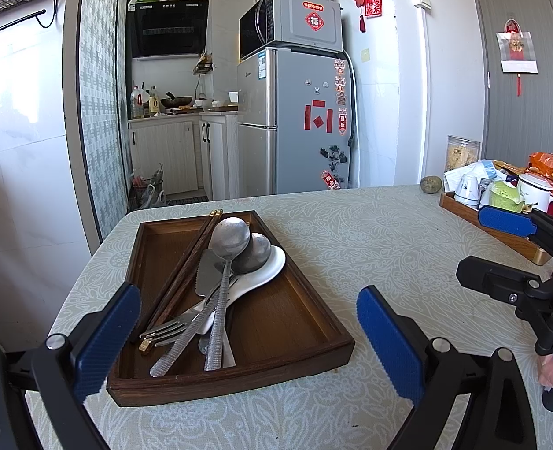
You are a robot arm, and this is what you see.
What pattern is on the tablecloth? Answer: It has a pale, swirling floral pattern.
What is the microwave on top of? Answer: The refrigerator
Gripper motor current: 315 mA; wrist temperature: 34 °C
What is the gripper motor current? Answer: 315 mA
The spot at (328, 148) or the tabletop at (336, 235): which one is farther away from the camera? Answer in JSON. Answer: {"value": "spot at (328, 148)"}
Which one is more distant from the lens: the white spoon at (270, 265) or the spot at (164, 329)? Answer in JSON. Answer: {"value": "white spoon"}
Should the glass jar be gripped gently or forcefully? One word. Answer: Gently
